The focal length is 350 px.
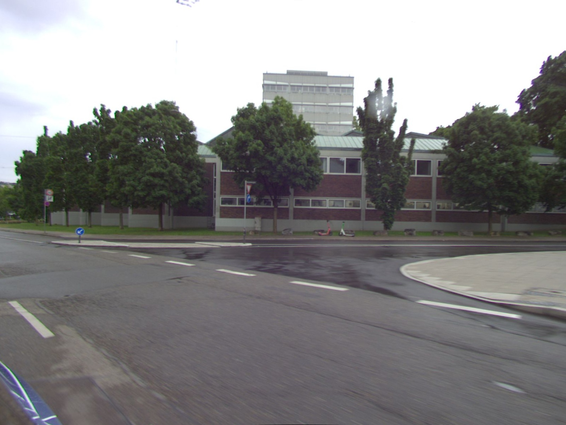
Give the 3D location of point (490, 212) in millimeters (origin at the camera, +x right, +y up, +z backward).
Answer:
(20845, 15, -34372)

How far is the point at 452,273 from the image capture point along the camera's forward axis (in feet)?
36.0

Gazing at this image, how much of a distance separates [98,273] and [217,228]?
2229 cm

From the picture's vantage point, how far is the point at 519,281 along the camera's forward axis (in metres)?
9.07

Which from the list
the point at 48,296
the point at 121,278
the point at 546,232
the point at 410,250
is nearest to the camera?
the point at 48,296

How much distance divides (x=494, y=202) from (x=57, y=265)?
95.4 feet

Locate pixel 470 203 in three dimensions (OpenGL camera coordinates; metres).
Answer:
(15.85, 0.71, -29.01)

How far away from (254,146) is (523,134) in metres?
21.0

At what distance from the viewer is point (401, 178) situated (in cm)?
2841

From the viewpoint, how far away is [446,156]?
113 feet

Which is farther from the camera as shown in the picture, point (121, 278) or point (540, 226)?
point (540, 226)

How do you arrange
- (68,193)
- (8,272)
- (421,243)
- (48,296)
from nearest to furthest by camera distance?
1. (48,296)
2. (8,272)
3. (421,243)
4. (68,193)

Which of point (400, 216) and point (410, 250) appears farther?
point (400, 216)

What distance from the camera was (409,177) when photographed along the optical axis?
30161 millimetres

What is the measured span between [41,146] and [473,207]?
6606 cm

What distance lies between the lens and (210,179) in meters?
41.5

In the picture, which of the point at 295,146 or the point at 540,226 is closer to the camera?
the point at 295,146

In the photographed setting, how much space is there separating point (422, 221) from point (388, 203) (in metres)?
7.98

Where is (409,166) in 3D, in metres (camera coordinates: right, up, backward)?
(10.98, 3.82, -30.05)

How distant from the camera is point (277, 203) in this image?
29.7 metres

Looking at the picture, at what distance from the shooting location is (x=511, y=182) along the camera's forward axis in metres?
26.4

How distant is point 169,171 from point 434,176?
83.7ft

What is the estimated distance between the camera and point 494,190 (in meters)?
27.1
